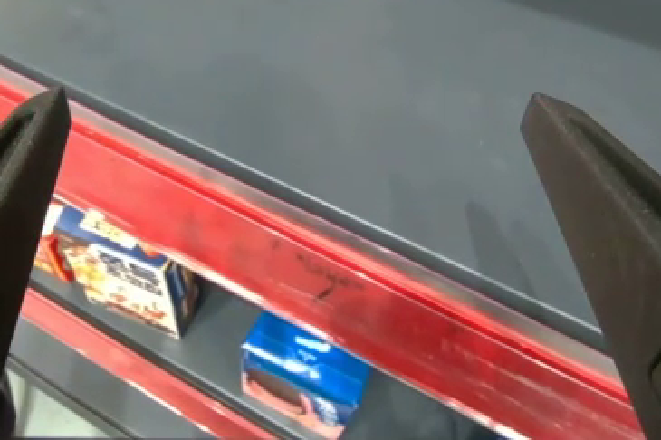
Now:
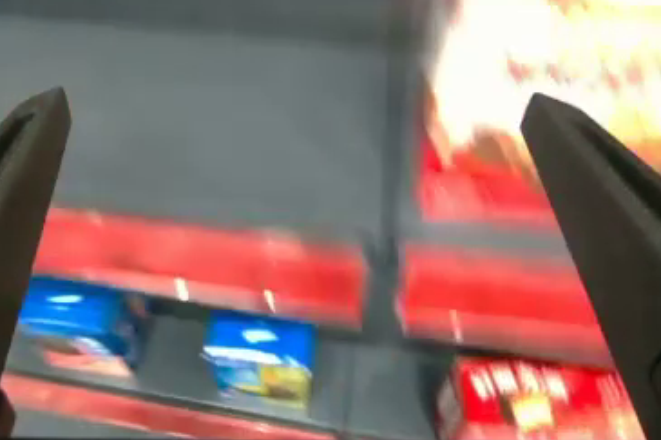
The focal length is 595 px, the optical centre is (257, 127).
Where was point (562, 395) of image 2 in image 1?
out of view
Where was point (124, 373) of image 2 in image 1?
[325, 429]
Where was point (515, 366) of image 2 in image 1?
out of view
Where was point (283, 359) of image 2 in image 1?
out of view
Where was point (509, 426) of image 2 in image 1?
out of view
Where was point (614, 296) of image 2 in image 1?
on the gripper
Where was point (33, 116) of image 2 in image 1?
on the gripper
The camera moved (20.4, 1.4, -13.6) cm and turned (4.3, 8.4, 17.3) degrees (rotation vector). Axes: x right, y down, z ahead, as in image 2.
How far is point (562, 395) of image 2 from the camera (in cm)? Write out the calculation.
In image 1: out of view, so can't triangulate
Depth by eye ≈ 49.8 cm
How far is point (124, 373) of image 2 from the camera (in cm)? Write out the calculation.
In image 1: (325, 429)
Lens distortion: small
Corrected for the turn = (325, 429) rotated by (-4.3, -8.4, -17.3) degrees = (335, 459)
Parallax in x = 335 - 124 = 211 px
Pixels from centre = 335 - 257 = 78 px
Depth = (focal length · move right - pixels from centre · move ahead) / parallax = (595 · 20.4 - 78 · (-13.6)) / 211 = (12138 - (-1060.8)) / 211 = 13198.8 / 211 = 62.6 cm
